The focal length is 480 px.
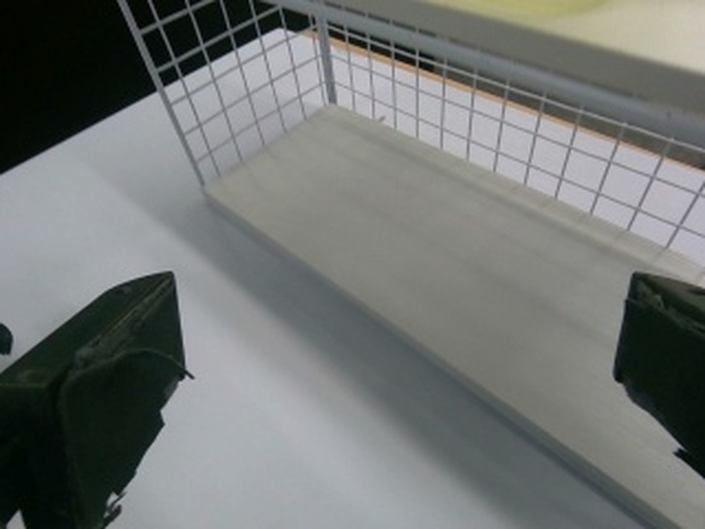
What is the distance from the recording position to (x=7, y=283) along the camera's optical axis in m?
0.367

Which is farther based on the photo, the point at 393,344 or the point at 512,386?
the point at 393,344

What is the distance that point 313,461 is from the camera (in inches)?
10.11

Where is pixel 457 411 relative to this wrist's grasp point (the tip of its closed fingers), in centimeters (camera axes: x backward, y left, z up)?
(-15.1, -4.8, -7.4)

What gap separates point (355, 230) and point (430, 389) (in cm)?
12.3

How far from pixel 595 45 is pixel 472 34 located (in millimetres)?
33

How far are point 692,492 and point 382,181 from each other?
0.263m

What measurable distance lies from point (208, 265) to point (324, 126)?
0.164m

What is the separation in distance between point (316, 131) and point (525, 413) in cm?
29.2

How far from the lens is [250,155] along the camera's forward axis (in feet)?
1.417

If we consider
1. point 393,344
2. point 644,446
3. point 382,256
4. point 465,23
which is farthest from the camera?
point 382,256

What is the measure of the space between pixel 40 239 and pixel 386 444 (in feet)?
1.081

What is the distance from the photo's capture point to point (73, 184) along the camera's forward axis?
43.9 cm

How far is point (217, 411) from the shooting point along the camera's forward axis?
0.282m

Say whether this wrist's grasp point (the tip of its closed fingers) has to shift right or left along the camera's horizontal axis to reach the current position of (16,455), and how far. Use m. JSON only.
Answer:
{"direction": "left", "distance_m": 0.050}

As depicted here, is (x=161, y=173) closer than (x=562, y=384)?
No

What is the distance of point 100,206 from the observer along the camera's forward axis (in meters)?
0.415

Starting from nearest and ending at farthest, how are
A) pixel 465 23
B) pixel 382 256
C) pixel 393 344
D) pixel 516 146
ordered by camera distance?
pixel 465 23 → pixel 393 344 → pixel 382 256 → pixel 516 146

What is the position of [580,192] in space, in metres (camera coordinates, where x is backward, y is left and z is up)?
(-0.364, -0.175, 0.055)

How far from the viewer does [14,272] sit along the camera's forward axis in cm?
37.3

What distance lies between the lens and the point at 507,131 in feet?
1.384

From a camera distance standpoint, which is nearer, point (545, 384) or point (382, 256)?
point (545, 384)

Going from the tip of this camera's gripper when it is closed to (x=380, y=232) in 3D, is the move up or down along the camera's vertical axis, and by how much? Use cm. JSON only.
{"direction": "up", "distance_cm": 2.9}

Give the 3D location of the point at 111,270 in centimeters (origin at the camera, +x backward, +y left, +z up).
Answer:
(-36.5, 18.3, -0.4)

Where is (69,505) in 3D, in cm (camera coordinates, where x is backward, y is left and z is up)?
(-6.1, 3.6, -3.1)

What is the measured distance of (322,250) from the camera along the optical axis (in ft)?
1.087

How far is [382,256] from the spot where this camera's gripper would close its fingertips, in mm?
210
